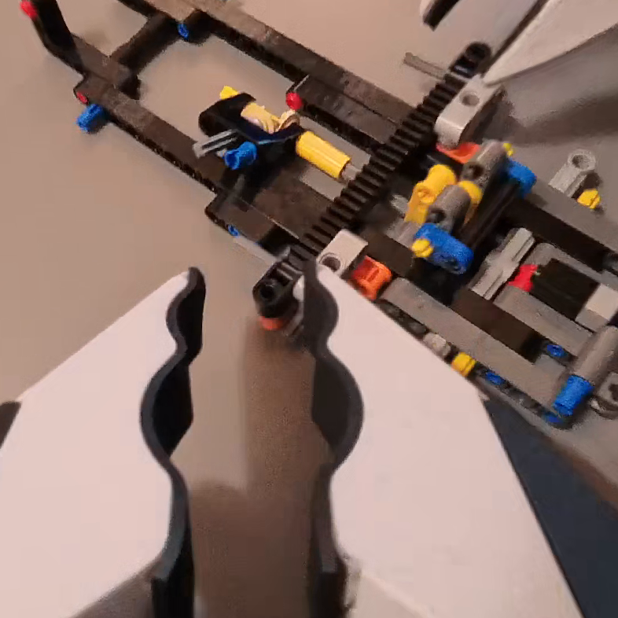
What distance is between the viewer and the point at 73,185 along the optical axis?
0.192 meters

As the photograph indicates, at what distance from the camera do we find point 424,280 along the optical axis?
0.171 m

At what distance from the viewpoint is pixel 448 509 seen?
7.8cm

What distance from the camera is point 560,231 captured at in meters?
0.178

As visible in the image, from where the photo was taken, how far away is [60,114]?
0.204 m

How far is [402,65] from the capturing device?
21.6 cm

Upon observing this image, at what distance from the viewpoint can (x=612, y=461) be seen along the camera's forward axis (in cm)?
16.4
